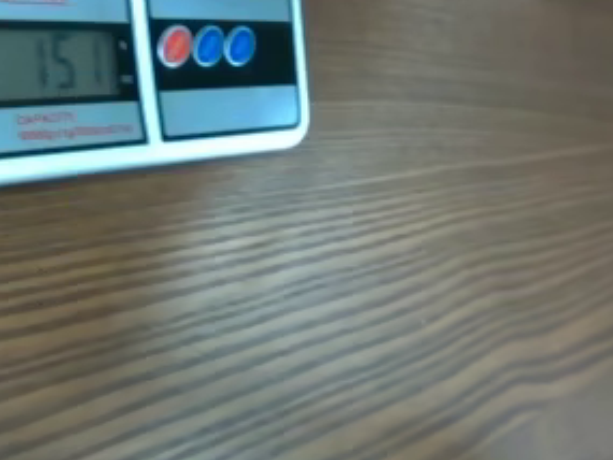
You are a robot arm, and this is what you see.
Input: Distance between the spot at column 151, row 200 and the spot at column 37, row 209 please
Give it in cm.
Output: 4.3 cm.
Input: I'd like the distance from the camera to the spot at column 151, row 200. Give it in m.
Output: 0.245 m.
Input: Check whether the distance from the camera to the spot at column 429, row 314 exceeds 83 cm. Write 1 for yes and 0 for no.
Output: 0
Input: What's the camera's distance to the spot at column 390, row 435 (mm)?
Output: 324 mm.
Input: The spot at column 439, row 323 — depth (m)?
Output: 0.359 m.
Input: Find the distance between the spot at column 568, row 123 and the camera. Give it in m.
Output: 0.476 m.
